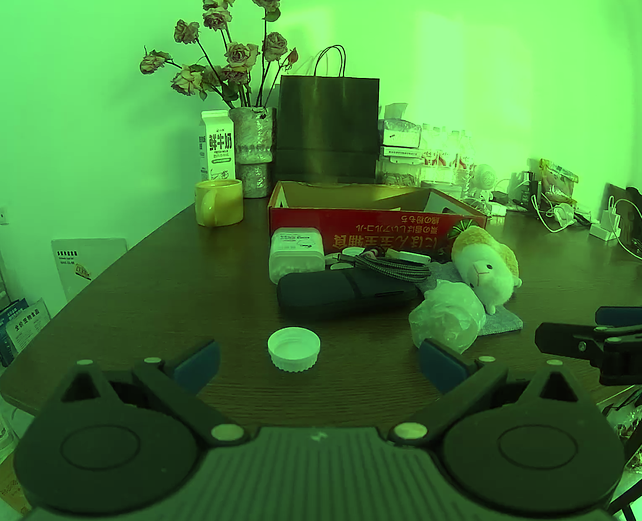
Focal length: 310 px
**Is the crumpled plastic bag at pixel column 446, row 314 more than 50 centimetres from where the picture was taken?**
No

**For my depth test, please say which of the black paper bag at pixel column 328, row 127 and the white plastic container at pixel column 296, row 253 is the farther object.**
The black paper bag

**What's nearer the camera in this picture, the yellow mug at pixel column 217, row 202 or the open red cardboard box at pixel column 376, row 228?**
The open red cardboard box

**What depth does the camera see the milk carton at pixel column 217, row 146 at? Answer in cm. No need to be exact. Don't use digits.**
Sixty-eight centimetres

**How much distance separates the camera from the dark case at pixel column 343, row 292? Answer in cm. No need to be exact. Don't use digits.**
Twenty-nine centimetres

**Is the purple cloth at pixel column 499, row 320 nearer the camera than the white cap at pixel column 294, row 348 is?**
No

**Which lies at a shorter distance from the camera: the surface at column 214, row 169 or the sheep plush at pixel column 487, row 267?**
The sheep plush at pixel column 487, row 267

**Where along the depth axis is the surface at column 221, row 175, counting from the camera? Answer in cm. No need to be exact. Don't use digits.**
Seventy-one centimetres

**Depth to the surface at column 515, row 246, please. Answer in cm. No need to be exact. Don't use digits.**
Fifty-three centimetres

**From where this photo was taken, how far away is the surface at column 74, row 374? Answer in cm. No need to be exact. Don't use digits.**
Seven centimetres

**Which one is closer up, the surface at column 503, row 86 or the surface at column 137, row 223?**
The surface at column 503, row 86

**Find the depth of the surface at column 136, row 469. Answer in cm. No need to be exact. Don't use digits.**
Four centimetres

